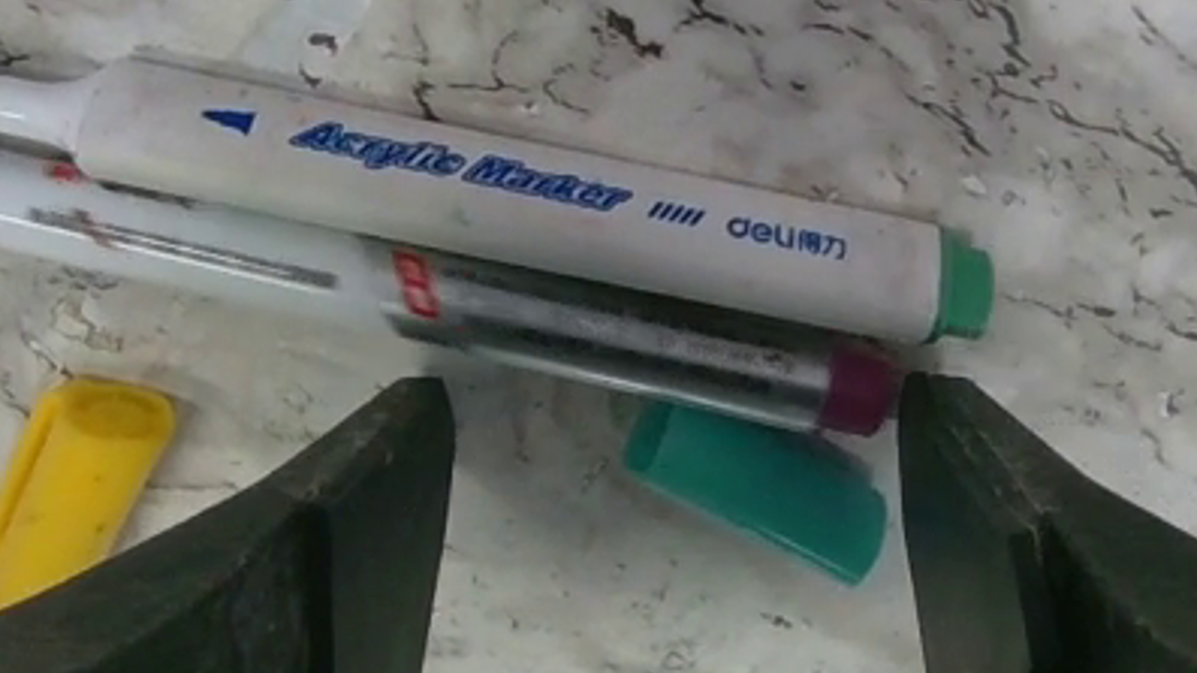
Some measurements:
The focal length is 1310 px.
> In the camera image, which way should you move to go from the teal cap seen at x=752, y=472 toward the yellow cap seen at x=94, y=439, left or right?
left
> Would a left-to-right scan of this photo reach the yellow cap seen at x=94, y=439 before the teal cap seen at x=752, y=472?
yes
